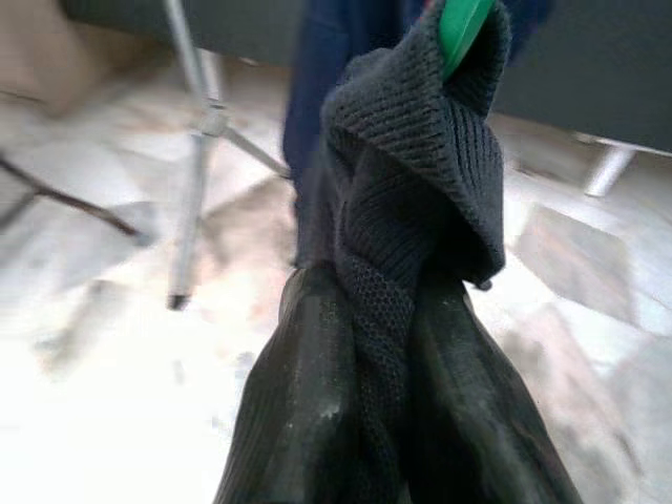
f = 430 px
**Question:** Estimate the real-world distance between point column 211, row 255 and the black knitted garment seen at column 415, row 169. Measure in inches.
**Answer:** Best guess: 36.0 in.

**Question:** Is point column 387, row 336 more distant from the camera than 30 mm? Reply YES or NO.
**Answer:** YES

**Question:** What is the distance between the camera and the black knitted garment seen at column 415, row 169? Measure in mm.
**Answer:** It's 62 mm away.

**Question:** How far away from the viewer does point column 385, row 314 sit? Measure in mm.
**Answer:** Somewhere near 65 mm.

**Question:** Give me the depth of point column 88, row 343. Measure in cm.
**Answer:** It's roughly 79.4 cm from the lens.

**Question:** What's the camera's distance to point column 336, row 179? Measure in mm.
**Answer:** Approximately 75 mm.

